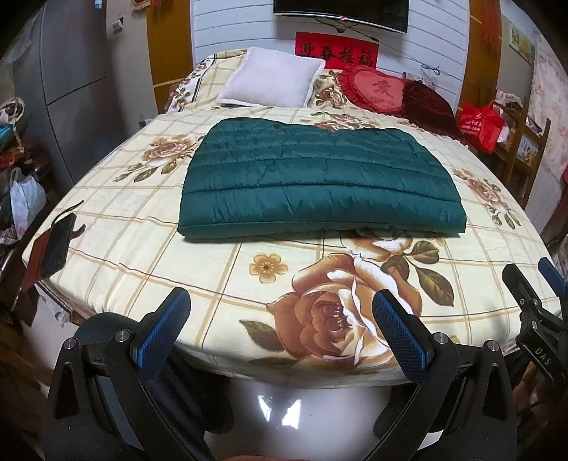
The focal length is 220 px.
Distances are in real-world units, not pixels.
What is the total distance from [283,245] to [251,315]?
10.6cm

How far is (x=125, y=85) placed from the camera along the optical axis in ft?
3.383

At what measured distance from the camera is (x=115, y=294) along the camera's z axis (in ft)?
0.734

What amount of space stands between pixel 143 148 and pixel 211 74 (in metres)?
0.633

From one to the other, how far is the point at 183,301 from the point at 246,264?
0.173m

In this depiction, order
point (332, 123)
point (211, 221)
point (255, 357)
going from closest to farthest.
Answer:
point (255, 357) → point (211, 221) → point (332, 123)

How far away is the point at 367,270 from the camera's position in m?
0.265

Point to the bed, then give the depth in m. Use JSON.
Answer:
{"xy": [149, 262], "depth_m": 0.264}

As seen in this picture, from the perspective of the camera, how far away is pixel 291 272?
10.41 inches

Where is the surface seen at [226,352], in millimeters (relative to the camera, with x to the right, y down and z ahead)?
(-56, 122, 195)

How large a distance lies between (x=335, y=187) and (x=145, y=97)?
165.2 cm

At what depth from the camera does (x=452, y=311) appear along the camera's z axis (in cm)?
21.4

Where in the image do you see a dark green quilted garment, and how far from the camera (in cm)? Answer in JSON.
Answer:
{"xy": [319, 181], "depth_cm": 26.0}

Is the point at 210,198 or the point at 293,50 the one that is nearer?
the point at 210,198

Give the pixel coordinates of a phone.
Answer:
[59, 244]

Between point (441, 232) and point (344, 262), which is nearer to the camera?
point (344, 262)

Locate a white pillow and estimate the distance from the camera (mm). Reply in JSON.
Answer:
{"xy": [271, 80], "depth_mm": 782}

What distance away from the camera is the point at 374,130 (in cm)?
41.2

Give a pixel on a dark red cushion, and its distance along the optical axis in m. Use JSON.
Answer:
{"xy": [431, 106], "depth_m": 0.936}

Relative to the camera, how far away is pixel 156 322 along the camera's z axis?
0.076m

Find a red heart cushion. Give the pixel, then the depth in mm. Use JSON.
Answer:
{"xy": [380, 88], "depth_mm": 940}

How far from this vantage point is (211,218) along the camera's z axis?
0.266 metres

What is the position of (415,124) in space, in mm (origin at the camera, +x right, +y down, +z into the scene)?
(726, -589, 913)
